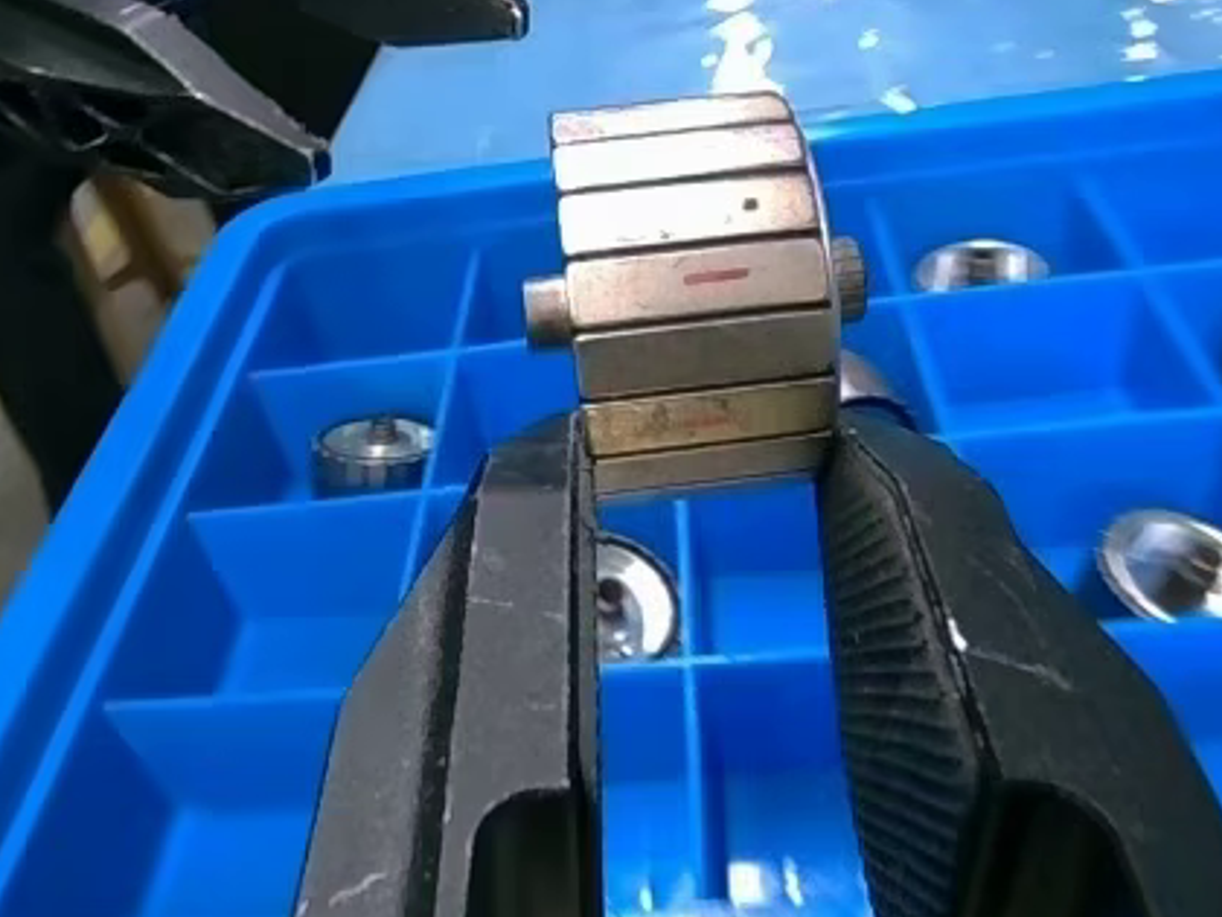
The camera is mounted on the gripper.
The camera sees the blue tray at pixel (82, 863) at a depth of 192 millimeters.
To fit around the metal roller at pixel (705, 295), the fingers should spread 31 millimeters.
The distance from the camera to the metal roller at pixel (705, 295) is 98 millimeters.
